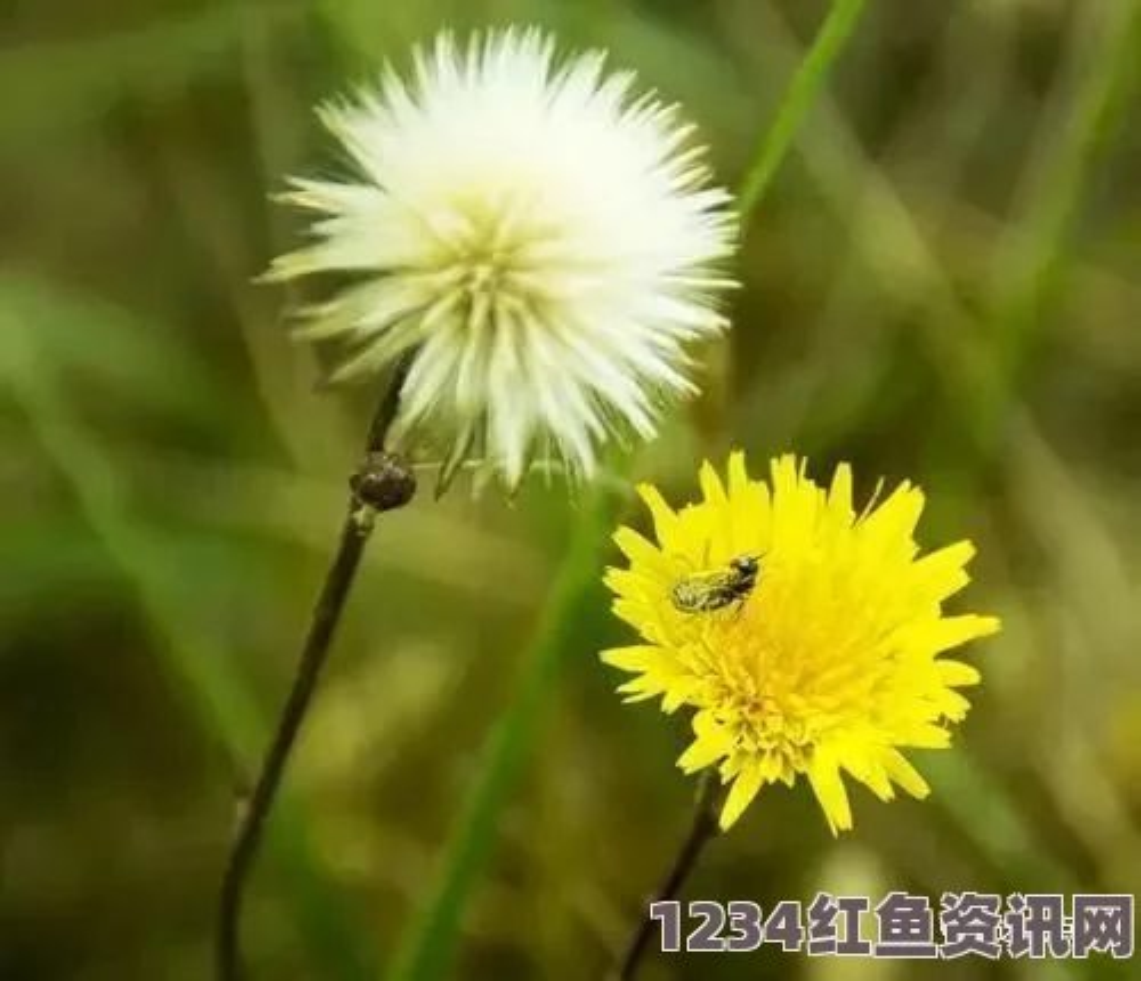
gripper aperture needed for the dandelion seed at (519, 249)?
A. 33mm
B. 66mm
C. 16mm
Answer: A.
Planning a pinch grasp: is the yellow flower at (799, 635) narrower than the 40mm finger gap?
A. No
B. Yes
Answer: B.
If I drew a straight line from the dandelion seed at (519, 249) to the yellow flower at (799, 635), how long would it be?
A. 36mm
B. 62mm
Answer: A.
